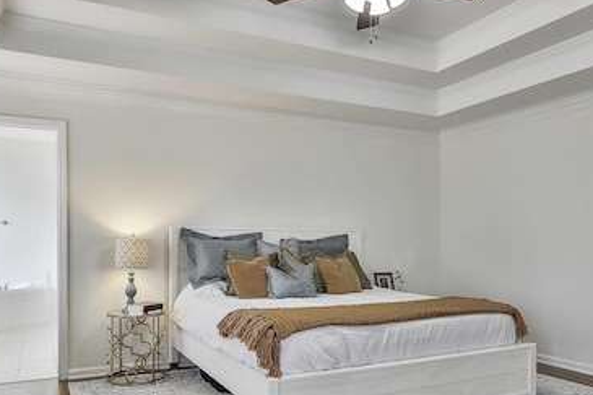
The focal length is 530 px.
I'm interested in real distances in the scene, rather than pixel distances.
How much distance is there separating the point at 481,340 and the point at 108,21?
330 centimetres

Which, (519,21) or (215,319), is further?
(519,21)

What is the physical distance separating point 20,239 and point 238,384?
5.63m

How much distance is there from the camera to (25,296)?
6653 mm

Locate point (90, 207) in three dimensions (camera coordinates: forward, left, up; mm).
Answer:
(4388, 1725, -90)

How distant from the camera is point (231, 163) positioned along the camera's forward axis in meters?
5.00

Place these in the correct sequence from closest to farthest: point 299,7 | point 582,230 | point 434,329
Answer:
point 434,329 < point 299,7 < point 582,230

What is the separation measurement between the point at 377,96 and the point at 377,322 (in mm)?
2638

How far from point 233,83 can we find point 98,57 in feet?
3.39

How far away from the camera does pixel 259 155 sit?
515 centimetres

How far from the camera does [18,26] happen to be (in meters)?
3.67

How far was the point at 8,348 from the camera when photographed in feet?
17.6

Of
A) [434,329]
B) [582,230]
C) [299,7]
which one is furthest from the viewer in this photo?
[582,230]

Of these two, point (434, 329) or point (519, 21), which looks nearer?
point (434, 329)

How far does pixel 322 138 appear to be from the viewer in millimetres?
5509

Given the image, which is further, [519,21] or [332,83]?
[332,83]

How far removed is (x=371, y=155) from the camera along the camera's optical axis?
5799 millimetres

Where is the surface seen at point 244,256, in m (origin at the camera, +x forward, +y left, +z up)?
(4.47, 0.45, -0.51)

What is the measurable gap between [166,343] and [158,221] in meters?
1.08

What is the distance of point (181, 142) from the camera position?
188 inches

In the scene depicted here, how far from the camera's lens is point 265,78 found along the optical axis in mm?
4513

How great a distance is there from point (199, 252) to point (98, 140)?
1263 mm

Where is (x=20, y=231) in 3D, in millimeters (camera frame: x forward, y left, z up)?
(7358, 3895, -494)
